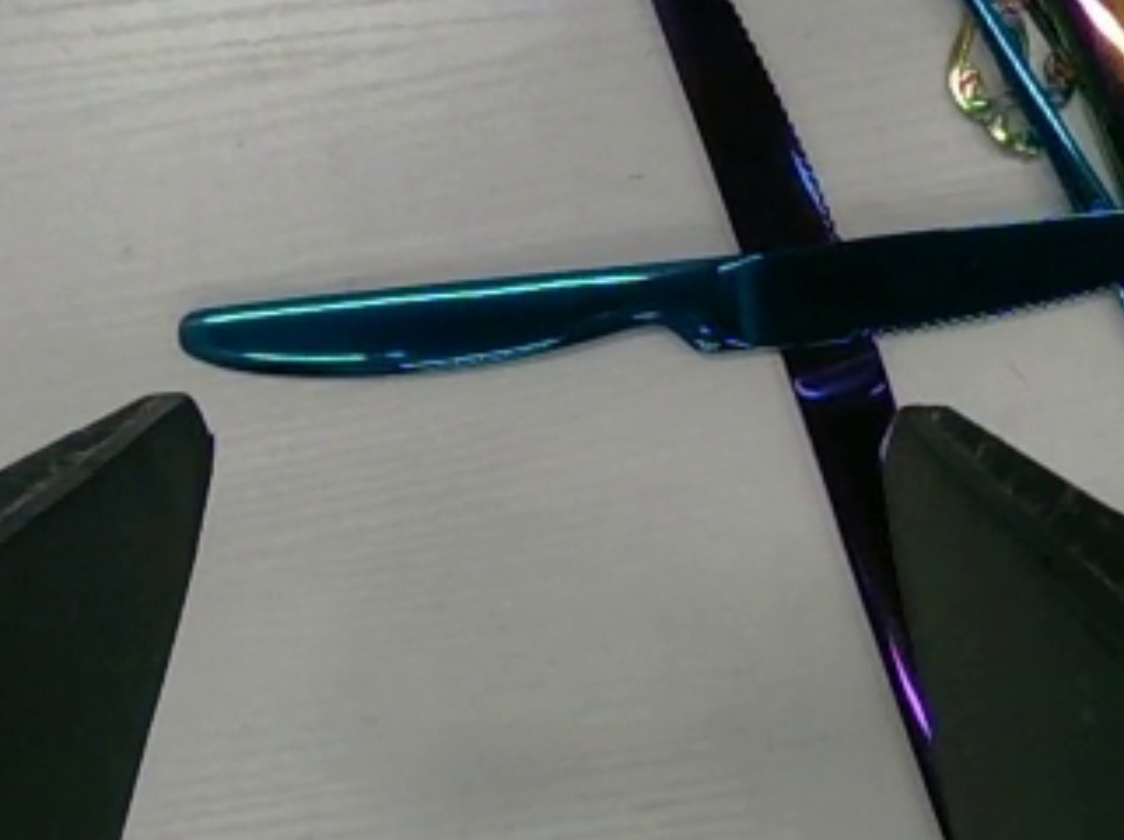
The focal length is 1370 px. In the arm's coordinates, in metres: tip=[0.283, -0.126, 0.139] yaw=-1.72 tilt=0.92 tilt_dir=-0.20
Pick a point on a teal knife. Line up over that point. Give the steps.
Teal knife: at (540, 313)
Where the gripper would land: (532, 383)
Gap right in the picture ≈ 0.001 m
Gap up in the picture ≈ 0.014 m
Picture right, in the arm's axes = (cos(yaw), sin(yaw)) = (cos(-1.72), sin(-1.72)) = (-0.149, -0.989)
Picture up, in the arm's axes = (-sin(yaw), cos(yaw)) = (0.989, -0.149)
Move = gap right * picture right + gap up * picture up = 0.001 * (-0.149, -0.989) + 0.014 * (0.989, -0.149) = (0.014, -0.003) m
New position = tip + move = (0.283, -0.126) + (0.014, -0.003) = (0.297, -0.129) m
Length of the move = sqrt(0.014^2 + (-0.003)^2) = 0.014 m
Lined up to begin with (within 0.02 m)? 0.014 < 0.02, so yes
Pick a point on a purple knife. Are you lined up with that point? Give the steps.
Purple knife: at (716, 78)
Where the gripper would land: (532, 383)
Gap right in the picture ≈ 0.035 m
Gap up in the picture ≈ 0.060 m
Picture right, in the arm's axes = (cos(yaw), sin(yaw)) = (cos(-1.72), sin(-1.72)) = (-0.149, -0.989)
Picture up, in the arm's axes = (-sin(yaw), cos(yaw)) = (0.989, -0.149)
Move = gap right * picture right + gap up * picture up = 0.035 * (-0.149, -0.989) + 0.060 * (0.989, -0.149) = (0.054, -0.044) m
New position = tip + move = (0.283, -0.126) + (0.054, -0.044) = (0.337, -0.170) m
Length of the move = sqrt(0.054^2 + (-0.044)^2) = 0.070 m
Lined up (within 0.02 m)? 0.070 >= 0.02, so no
